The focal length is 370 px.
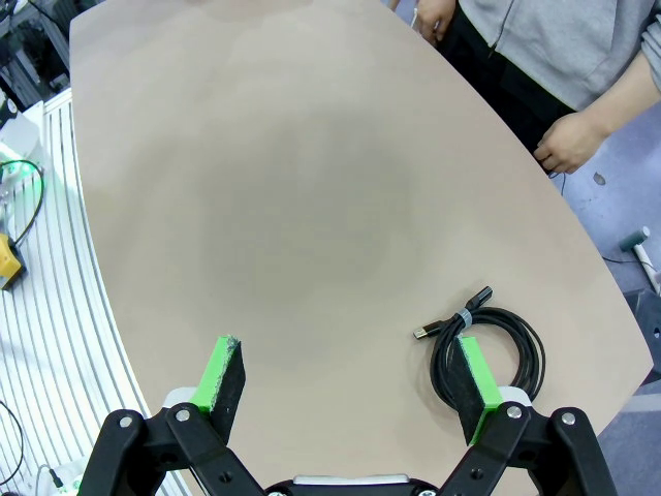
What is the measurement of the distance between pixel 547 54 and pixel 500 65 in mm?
104

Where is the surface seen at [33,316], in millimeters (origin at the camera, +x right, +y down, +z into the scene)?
(-543, 109, 512)

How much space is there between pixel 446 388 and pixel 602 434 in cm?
142.2

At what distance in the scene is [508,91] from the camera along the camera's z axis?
1.856ft

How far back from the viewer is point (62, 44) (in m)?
1.251

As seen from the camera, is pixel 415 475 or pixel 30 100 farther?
pixel 30 100

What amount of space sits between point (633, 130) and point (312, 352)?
2.536m

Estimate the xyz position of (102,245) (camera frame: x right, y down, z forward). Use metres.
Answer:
(-0.293, -0.015, 0.411)

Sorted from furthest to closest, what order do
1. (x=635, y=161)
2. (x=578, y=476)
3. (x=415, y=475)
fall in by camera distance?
(x=635, y=161)
(x=415, y=475)
(x=578, y=476)

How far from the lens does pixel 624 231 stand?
1.457m

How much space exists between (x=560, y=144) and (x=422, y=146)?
10.09 inches

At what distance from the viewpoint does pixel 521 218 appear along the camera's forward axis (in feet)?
1.452

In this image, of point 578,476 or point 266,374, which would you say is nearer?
point 578,476

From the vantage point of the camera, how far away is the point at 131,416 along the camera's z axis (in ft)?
0.273

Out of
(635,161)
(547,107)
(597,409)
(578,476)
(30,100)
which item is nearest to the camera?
(578,476)

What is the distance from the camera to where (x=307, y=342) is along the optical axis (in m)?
0.382

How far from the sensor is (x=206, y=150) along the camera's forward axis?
1.514 feet

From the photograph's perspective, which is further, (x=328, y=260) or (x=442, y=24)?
(x=442, y=24)

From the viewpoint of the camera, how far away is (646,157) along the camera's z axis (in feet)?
5.407

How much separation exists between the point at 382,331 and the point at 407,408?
3.45 inches

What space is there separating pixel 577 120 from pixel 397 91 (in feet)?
0.995

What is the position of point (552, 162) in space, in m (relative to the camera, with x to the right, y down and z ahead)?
(0.377, -0.162, 0.549)

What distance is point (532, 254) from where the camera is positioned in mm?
426
